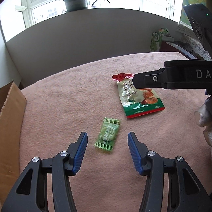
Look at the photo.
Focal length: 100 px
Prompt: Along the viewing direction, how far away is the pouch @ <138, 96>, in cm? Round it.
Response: 16 centimeters

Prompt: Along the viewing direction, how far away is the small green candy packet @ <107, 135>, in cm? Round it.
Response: 13 centimeters

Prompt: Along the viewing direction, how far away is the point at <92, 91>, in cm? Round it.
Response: 19 centimeters

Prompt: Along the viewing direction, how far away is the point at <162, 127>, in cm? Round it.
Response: 13 centimeters

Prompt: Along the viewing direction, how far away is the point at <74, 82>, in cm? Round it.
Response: 21 centimeters

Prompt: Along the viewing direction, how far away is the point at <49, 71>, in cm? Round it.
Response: 59 centimeters

